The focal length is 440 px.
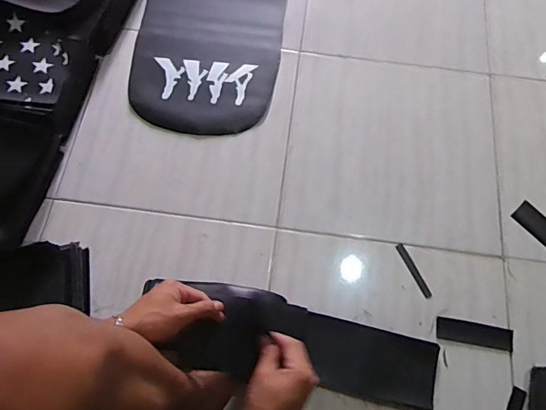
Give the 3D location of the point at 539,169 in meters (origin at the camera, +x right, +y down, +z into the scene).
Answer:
(0.509, -0.069, 0.839)

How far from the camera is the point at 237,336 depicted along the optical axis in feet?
1.990

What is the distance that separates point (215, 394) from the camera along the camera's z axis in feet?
1.940

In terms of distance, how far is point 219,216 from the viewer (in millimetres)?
782

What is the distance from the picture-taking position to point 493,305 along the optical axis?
72.7 centimetres

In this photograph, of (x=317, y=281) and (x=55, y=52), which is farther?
(x=55, y=52)

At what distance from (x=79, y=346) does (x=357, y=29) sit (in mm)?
885

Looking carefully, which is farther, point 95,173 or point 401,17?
point 401,17

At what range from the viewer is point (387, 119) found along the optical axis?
880 millimetres

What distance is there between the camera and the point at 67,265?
0.696 metres

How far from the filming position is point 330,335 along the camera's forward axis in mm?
673

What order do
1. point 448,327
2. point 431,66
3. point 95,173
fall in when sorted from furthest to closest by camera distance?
point 431,66 > point 95,173 > point 448,327

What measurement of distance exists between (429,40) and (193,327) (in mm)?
778

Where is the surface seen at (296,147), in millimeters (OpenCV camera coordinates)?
(45, -109, 834)

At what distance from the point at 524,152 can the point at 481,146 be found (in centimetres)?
8.4

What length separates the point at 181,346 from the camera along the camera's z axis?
1.877ft

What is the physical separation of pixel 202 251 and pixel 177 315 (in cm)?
24.8

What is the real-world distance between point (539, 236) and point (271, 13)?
70.1cm

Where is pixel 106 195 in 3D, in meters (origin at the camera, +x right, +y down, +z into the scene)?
(-0.302, -0.017, 0.799)

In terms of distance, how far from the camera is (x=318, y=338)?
67.0 centimetres

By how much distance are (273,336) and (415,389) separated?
0.270 metres

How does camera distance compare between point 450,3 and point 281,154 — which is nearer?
point 281,154

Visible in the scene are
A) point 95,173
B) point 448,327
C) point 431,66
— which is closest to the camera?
point 448,327
